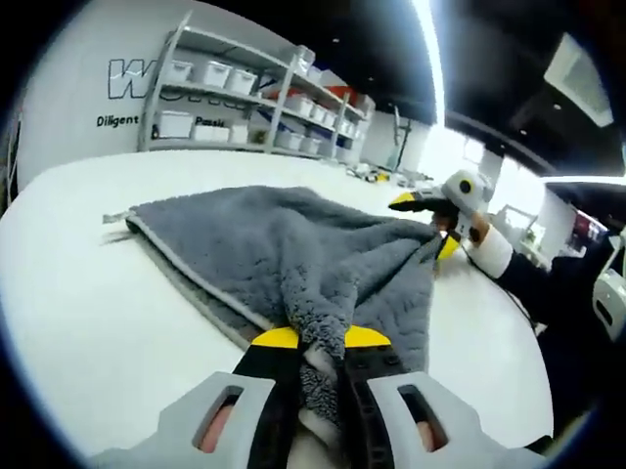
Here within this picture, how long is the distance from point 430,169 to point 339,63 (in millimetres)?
3907

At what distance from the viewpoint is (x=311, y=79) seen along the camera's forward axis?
240.7 centimetres

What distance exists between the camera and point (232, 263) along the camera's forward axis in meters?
0.153

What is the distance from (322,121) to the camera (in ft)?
10.215

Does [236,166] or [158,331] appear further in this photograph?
[236,166]

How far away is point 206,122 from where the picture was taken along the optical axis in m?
2.107

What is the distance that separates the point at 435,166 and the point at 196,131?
5.901 metres

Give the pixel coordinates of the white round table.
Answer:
[88, 293]

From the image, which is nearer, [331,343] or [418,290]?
[331,343]

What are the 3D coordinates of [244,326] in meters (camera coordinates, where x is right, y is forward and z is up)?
(-0.044, 0.113, -0.057)

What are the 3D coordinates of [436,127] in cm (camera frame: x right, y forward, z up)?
(357.1, 482.0, 317.3)

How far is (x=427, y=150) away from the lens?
5140 millimetres

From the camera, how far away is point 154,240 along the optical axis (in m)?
0.153

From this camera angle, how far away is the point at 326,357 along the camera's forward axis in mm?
81

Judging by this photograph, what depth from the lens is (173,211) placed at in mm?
193

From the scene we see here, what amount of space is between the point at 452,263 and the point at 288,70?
2.712 metres

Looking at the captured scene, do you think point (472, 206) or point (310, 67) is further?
point (310, 67)

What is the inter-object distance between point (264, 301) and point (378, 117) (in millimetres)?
6735
